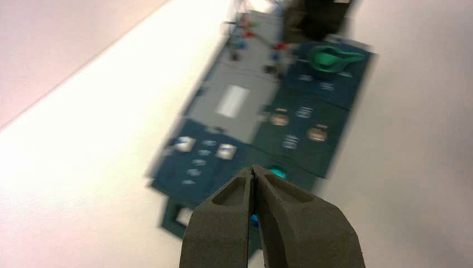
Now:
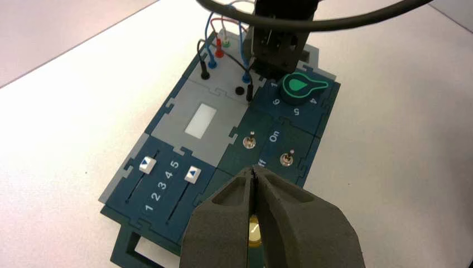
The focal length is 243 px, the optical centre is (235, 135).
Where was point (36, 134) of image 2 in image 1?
[93, 122]
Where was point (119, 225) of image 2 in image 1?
[167, 196]
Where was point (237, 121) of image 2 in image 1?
[267, 99]
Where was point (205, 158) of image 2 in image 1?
[238, 136]
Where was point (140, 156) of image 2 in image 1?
[180, 136]
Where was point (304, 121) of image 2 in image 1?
[335, 95]
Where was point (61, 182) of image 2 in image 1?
[116, 162]
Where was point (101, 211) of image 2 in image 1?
[152, 185]
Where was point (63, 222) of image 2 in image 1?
[121, 196]
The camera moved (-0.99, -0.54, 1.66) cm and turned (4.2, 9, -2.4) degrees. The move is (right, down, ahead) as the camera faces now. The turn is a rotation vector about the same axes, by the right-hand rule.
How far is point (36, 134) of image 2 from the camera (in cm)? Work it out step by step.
Match in image 1: (93, 122)
Lens distortion: small
Corrected for the turn = (93, 122) rotated by (-4.2, -9, 2.4) degrees = (37, 132)
Parallax in y = 132 − 134 = -2 px, too small to triangulate
Depth by eye ≈ 40.6 cm
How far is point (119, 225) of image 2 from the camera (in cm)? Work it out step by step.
Match in image 1: (167, 196)
Lens distortion: small
Corrected for the turn = (167, 196) rotated by (-4.2, -9, 2.4) degrees = (118, 216)
Parallax in y = 216 − 225 = -9 px, too small to triangulate
Depth by eye ≈ 36.1 cm
